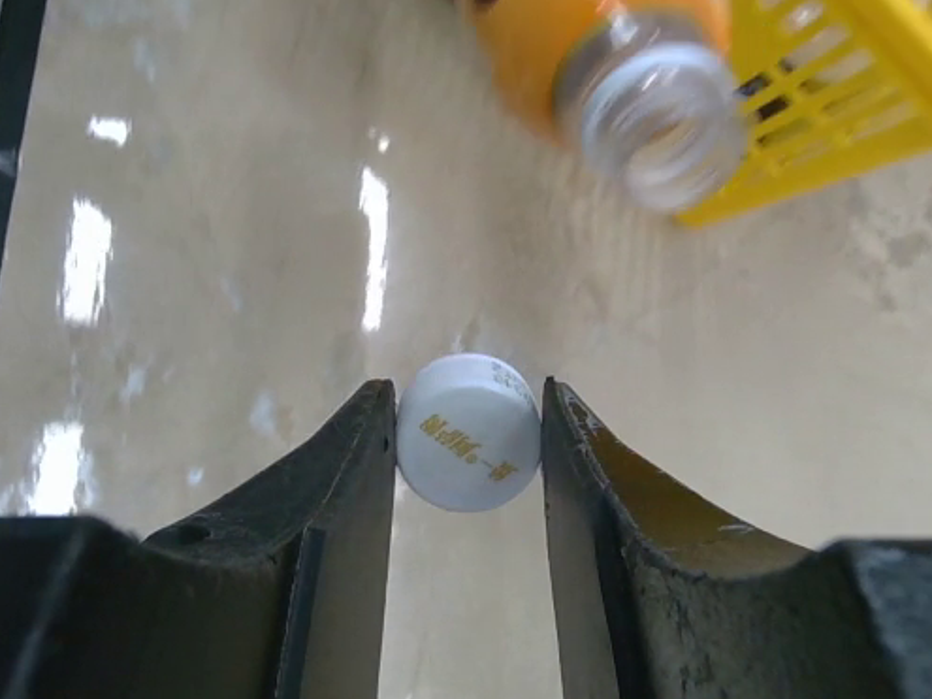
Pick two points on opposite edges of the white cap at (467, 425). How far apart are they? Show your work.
Physical size ≈ 3.2 cm
Edge pixels: (467, 355), (467, 511)
Size in the image = 511 − 355 = 156 px
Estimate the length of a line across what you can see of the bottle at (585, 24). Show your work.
Physical size ≈ 5.2 cm
Edge pixels: (480, 39), (726, 6)
Size in the image = √((726 − 480)² + (39 − 6)²) = 248 px
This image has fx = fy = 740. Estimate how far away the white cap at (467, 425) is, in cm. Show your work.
Distance = focal length × physical size ÷ size in the image = 740 × 3.2 ÷ 156 = 15.2 cm
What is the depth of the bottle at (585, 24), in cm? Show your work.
Distance = focal length × physical size ÷ size in the image = 740 × 5.2 ÷ 248 = 15.5 cm
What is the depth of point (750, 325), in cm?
52.3
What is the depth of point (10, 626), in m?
0.031
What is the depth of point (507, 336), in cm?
46.5
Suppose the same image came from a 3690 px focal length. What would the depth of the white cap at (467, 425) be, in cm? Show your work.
Distance = focal length × physical size ÷ size in the image = 3690 × 3.2 ÷ 156 = 75.7 cm
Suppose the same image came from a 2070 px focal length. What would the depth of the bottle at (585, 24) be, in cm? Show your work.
Distance = focal length × physical size ÷ size in the image = 2070 × 5.2 ÷ 248 = 43.4 cm
